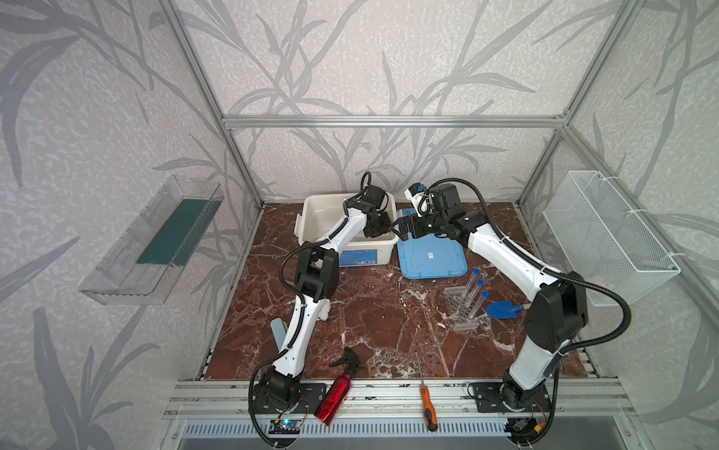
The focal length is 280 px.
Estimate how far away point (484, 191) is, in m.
1.252
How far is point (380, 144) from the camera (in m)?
1.067
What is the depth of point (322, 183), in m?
1.211
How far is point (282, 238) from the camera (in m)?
1.118
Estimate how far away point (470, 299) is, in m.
0.888
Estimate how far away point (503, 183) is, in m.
1.220
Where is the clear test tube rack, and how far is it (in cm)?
(457, 311), 91.5 cm
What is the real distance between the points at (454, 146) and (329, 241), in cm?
67.8
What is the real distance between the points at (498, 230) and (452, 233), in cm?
9.7
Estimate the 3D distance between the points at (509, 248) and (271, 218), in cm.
96.1
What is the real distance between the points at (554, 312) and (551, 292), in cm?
3.4
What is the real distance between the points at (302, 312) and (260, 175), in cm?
73.0
